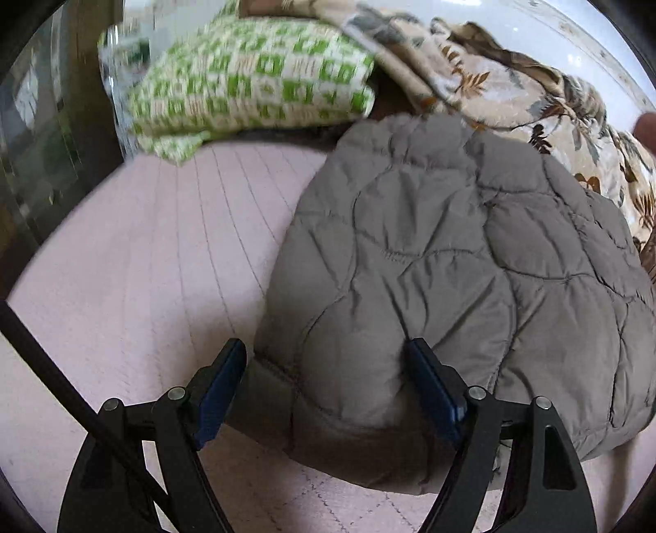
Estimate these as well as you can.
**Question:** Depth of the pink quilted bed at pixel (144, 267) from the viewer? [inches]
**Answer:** The depth is 8.4 inches.

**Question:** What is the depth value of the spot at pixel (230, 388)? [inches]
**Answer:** About 3.5 inches.

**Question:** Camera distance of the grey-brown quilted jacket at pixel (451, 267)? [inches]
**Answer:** About 5.2 inches.

